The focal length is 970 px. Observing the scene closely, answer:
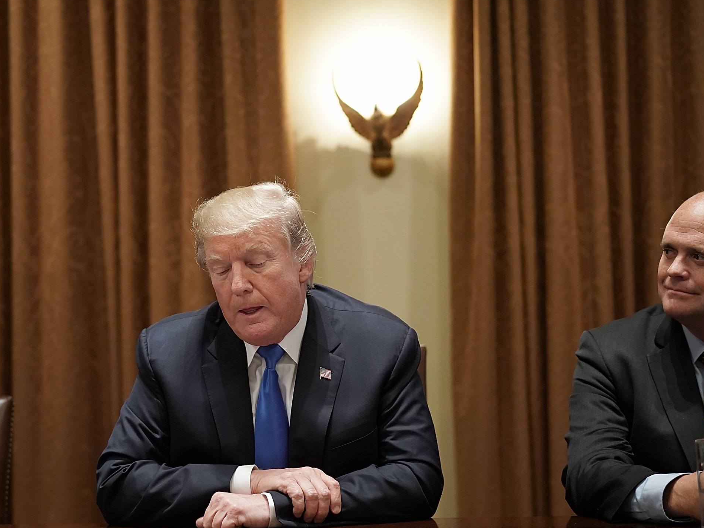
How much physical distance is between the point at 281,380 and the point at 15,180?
168cm

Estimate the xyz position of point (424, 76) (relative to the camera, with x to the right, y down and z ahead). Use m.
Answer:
(0.28, -0.72, 3.78)

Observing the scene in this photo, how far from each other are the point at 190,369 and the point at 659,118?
2035 millimetres

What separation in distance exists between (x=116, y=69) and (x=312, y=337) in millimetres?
1694

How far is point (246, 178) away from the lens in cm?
364

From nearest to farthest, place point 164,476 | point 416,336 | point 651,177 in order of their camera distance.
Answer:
point 164,476 < point 416,336 < point 651,177

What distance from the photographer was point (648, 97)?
3.61 metres

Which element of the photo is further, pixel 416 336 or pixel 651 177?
pixel 651 177

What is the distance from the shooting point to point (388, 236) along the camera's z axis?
12.3 ft

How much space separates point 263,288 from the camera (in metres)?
2.42

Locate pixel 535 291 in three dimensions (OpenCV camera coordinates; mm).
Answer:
(659, 100, 3562)

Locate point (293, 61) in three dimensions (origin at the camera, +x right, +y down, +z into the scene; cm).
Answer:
(-23, -79, 382)

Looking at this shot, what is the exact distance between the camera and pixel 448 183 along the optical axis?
3.65m

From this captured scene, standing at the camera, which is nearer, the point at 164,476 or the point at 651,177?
the point at 164,476

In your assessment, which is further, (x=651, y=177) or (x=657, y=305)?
(x=651, y=177)

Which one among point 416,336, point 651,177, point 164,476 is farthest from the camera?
point 651,177

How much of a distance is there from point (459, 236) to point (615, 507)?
1.63 m

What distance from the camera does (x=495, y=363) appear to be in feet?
11.7

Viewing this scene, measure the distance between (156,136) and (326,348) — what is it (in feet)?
4.82

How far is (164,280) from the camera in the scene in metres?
3.58

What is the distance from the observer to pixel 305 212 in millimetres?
3744

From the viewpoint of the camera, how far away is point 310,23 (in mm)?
3825

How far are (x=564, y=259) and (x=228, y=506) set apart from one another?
1938 mm
